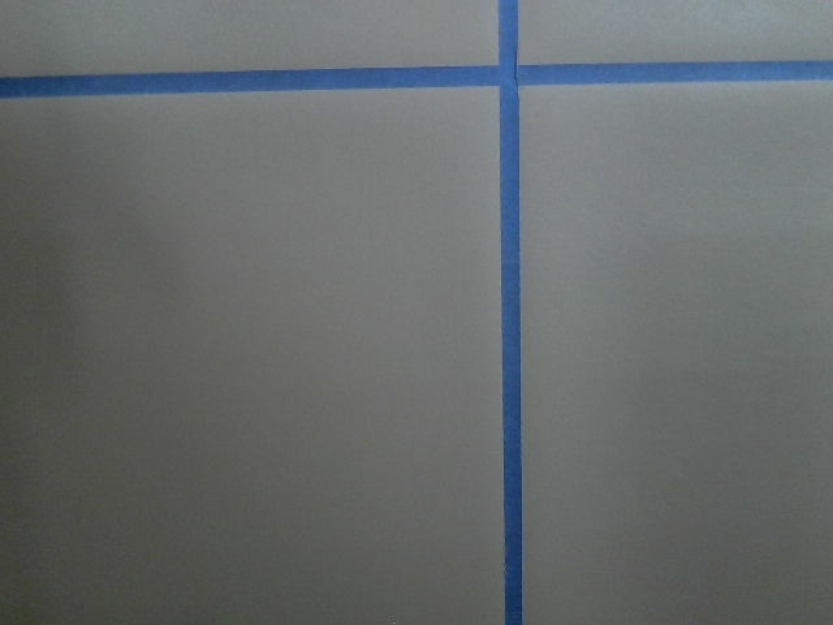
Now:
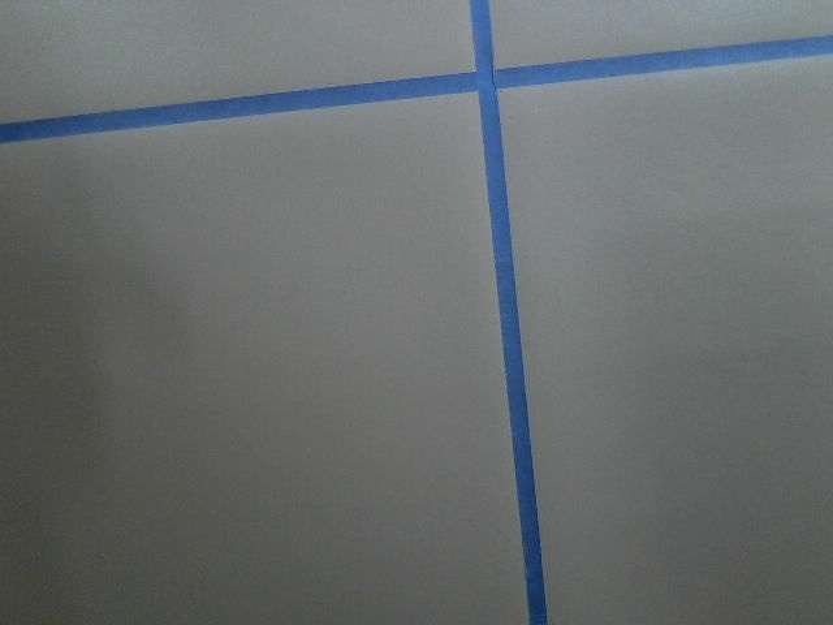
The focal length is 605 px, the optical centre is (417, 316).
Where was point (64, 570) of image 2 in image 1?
[41, 542]
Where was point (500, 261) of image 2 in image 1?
[506, 263]
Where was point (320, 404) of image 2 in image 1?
[313, 394]
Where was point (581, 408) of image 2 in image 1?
[574, 415]
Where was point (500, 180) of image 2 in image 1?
[514, 180]
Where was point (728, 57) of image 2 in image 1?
[755, 73]
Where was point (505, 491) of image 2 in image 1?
[492, 492]
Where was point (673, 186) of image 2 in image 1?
[687, 201]
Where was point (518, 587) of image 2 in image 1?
[497, 585]
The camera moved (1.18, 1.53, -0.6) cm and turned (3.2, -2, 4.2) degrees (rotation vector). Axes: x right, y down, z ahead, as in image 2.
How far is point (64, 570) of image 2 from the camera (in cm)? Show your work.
Same point in image 1: (41, 542)
Lens distortion: small
Corrected for the turn = (41, 542) rotated by (-3.2, 2, -4.2) degrees = (80, 603)
Disparity in y = 603 − 570 = 33 px
Pixels from centre = 603 − 316 = 287 px
Depth = (focal length × move down − pixels from centre × move ahead) / disparity = (605 × 1.53 − 287 × (-0.6)) / 33 = (925.65 − (-172.2)) / 33 = 1097.85 / 33 = 33.3 cm
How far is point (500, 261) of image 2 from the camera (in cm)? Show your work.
Same point in image 1: (506, 263)
Lens distortion: small
Corrected for the turn = (506, 263) rotated by (-3.2, 2, -4.2) degrees = (524, 290)
Disparity in y = 290 − 261 = 29 px
Pixels from centre = 290 − 316 = -26 px
Depth = (focal length × move down − pixels from centre × move ahead) / disparity = (605 × 1.53 − (-26) × (-0.6)) / 29 = (925.65 − 15.6) / 29 = 910.05 / 29 = 31.4 cm
